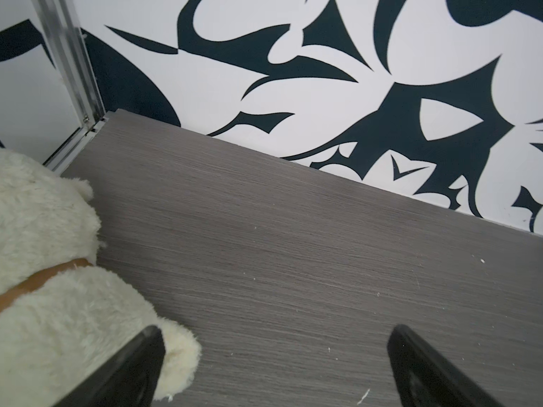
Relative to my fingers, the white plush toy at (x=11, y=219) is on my left.
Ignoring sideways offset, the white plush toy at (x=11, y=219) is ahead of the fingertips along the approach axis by 10.1 cm.
